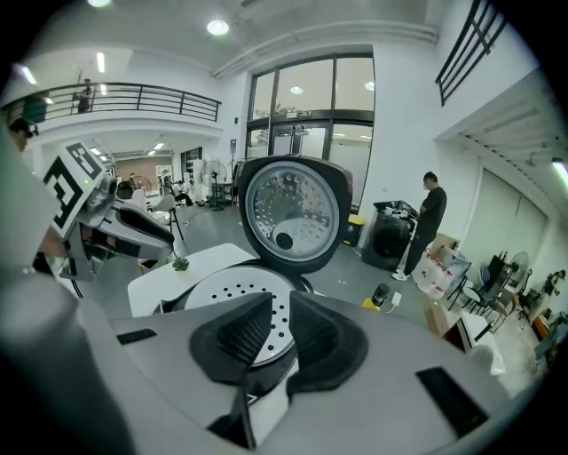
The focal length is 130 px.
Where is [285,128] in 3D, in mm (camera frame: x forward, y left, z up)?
(3000, -98, 2458)

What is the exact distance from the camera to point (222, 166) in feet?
12.19

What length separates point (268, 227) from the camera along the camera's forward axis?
343 millimetres

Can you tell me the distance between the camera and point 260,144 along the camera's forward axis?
137.04 inches

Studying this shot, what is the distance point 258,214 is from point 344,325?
0.31 metres

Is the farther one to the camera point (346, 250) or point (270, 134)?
point (270, 134)

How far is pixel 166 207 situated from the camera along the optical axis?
1622 millimetres

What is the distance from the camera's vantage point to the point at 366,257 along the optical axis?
1.93 m

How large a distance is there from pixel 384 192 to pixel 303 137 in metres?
2.20

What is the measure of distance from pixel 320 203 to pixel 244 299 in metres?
0.22

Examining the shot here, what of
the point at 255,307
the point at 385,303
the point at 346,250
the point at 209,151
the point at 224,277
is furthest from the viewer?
the point at 209,151

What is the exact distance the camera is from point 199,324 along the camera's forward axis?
0.166ft

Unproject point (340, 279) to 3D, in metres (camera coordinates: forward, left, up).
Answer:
(1.618, -0.776, -0.722)

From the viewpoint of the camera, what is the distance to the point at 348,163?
2562mm

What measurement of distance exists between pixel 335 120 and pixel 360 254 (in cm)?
283.1

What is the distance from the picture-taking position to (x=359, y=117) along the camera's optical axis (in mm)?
2076

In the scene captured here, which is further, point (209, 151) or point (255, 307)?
point (209, 151)

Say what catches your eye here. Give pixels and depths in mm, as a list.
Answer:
- tray (226, 294): 297 mm
- lid (292, 214): 295 mm
